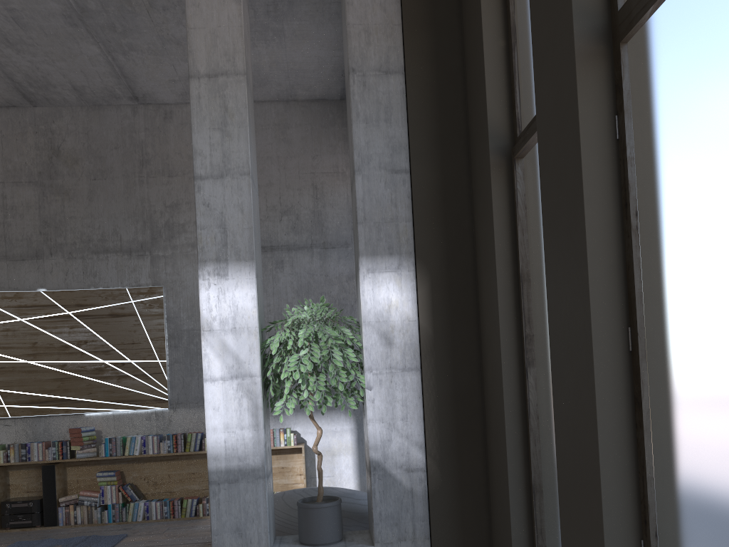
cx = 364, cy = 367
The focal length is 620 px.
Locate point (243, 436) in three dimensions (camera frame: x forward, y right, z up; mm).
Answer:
(4422, -860, -486)

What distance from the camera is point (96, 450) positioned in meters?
7.43

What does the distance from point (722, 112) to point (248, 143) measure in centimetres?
323

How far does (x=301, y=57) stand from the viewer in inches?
270

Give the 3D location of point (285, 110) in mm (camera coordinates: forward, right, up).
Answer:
(7904, -1005, 3260)

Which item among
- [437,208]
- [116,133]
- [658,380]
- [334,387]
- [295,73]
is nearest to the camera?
[658,380]

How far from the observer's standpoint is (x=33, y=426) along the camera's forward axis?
7615mm

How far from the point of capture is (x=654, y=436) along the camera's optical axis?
8.49 feet

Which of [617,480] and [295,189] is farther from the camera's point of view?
[295,189]

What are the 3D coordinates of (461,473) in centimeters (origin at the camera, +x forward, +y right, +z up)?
(451, 70, -76)

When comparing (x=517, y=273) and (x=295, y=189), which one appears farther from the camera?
(x=295, y=189)

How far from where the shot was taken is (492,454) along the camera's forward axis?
4.38 metres

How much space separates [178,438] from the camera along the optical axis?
7446mm

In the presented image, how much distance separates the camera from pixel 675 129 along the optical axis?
2324mm

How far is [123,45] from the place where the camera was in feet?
21.2

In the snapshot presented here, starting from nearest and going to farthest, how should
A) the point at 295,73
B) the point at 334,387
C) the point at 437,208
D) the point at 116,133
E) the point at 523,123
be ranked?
the point at 523,123 → the point at 437,208 → the point at 334,387 → the point at 295,73 → the point at 116,133

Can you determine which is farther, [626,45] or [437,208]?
[437,208]

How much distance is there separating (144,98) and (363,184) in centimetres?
457

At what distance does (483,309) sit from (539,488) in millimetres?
1295

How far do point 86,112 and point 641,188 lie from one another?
24.0 ft

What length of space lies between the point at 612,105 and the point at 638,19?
0.33m

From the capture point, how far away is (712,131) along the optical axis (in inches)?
83.1

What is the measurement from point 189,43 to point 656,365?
12.7ft
